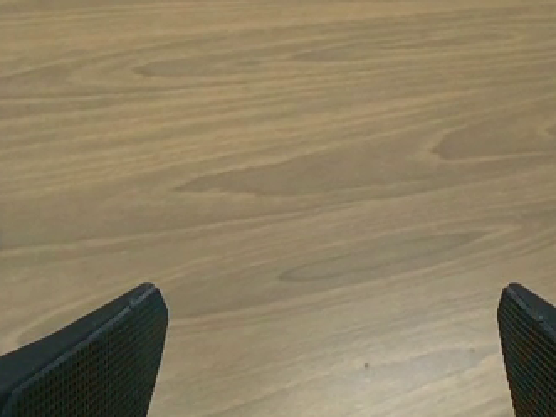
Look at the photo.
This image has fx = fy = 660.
- Quick one: depth of the spot at 464,128? Answer in meters.
= 0.498
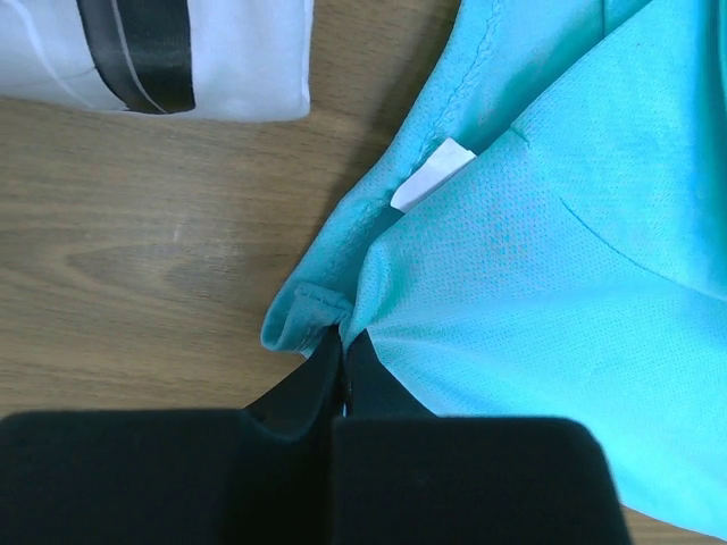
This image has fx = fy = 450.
- Quick one: depth of the spot at 237,132? Answer in meters.
= 0.121
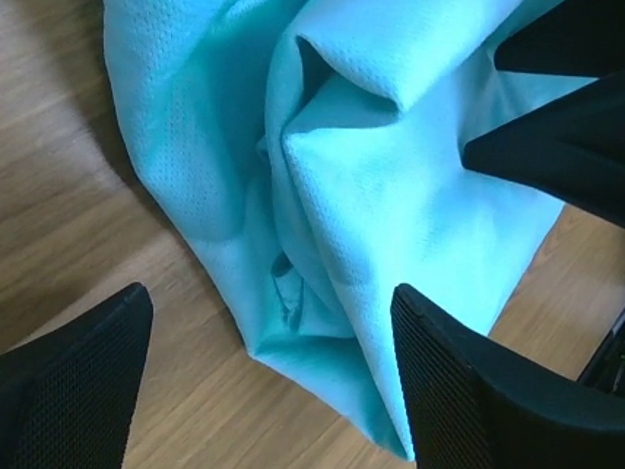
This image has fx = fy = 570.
- Quick one: depth of the spot at 189,238? Answer in meters.
= 0.168
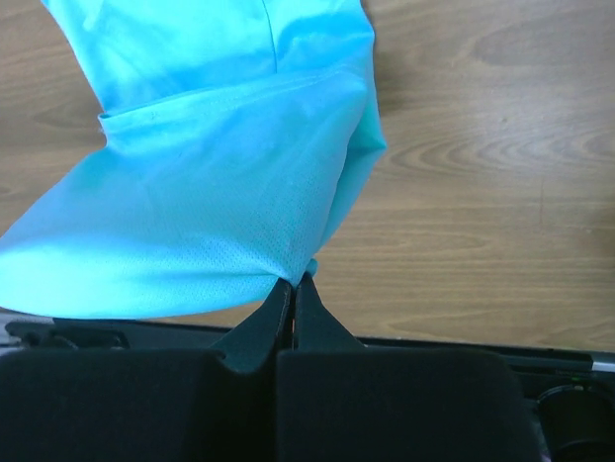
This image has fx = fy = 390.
- Quick one: depth of the spot at 525,58? Answer in meters.
= 0.242
